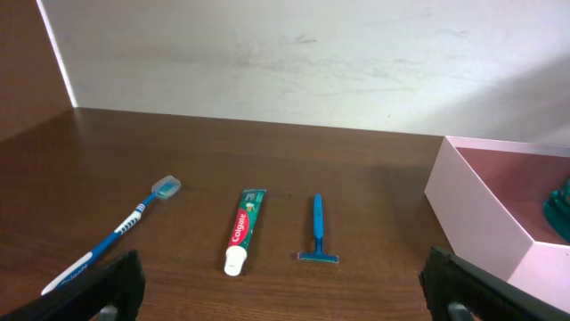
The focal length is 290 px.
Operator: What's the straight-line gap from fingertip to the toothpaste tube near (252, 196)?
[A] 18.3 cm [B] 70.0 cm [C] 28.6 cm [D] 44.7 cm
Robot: C
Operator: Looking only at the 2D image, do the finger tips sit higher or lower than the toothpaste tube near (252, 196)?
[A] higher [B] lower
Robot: B
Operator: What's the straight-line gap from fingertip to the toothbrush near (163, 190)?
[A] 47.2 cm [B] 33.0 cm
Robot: B
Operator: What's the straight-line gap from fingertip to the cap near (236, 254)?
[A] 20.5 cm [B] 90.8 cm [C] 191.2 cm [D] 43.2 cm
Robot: A
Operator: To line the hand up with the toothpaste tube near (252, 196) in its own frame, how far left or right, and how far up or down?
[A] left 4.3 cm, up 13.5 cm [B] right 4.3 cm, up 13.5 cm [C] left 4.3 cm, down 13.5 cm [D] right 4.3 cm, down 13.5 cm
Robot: C
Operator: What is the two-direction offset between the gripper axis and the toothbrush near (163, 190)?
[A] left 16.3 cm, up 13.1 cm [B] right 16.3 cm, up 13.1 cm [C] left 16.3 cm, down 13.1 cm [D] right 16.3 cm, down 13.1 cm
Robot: C
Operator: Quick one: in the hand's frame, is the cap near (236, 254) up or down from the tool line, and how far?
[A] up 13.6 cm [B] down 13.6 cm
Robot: B
